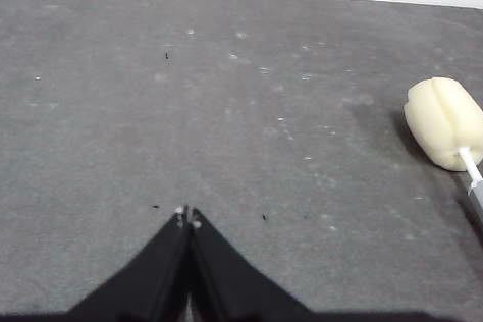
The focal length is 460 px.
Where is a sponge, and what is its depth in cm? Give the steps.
Position in the image: (446, 120)
Opposite edges: (419, 83), (476, 163)
Apparent size = sqrt((476 - 419)^2 + (163 - 83)^2) = 98 px
Physical size: about 8.1 cm
Distance = focal length * physical size / apparent size = 460 * 8.1 / 98 = 38.0 cm
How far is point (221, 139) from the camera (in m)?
0.38
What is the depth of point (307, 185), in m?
0.34
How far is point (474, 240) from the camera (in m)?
0.30
